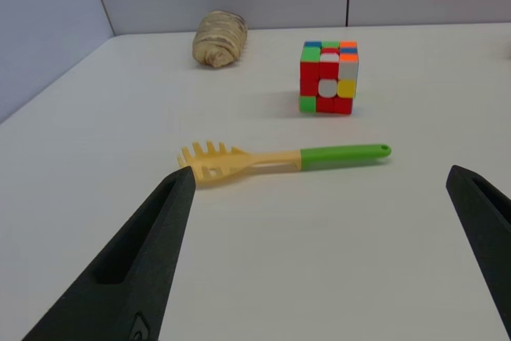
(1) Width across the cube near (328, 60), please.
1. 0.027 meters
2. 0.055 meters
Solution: 2
